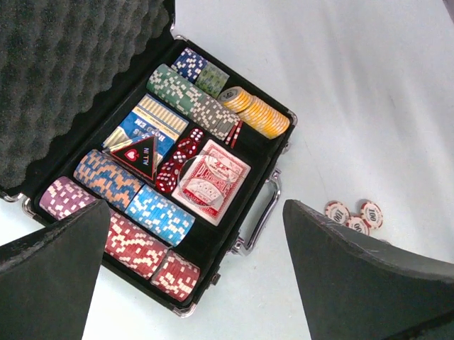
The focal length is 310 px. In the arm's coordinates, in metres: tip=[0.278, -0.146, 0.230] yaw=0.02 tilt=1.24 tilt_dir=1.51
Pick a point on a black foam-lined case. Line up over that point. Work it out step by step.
Black foam-lined case: pixel (23, 74)
Spot straight below the gripper: (153, 245)
Offset right in the image ≈ -0.121 m
Offset up in the image ≈ 0.124 m
Image right, in the arm's axes = (cos(yaw), sin(yaw)) = (cos(0.02), sin(0.02)) = (1.000, 0.020)
Image up, in the arm's axes = (-sin(yaw), cos(yaw)) = (-0.020, 1.000)
Move = offset right · image right + offset up · image up = -0.121 · (1.000, 0.020) + 0.124 · (-0.020, 1.000) = (-0.123, 0.122) m
Goal = tip + move = (0.278, -0.146) + (-0.123, 0.122) = (0.155, -0.024) m
Length of the move = √((-0.123)² + 0.122²) = 0.173 m
Already lined up (within 0.02 m)? 0.173 ≥ 0.02, so no
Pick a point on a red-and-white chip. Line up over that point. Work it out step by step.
Red-and-white chip: pixel (336, 210)
Spot straight below the gripper: (153, 245)
Offset right in the image ≈ 0.259 m
Offset up in the image ≈ 0.058 m
Image right, in the arm's axes = (cos(yaw), sin(yaw)) = (cos(0.02), sin(0.02)) = (1.000, 0.020)
Image up, in the arm's axes = (-sin(yaw), cos(yaw)) = (-0.020, 1.000)
Move = offset right · image right + offset up · image up = 0.259 · (1.000, 0.020) + 0.058 · (-0.020, 1.000) = (0.258, 0.063) m
Goal = tip + move = (0.278, -0.146) + (0.258, 0.063) = (0.536, -0.083) m
Length of the move = √(0.258² + 0.063²) = 0.266 m
Already lined up (within 0.02 m)? 0.266 ≥ 0.02, so no
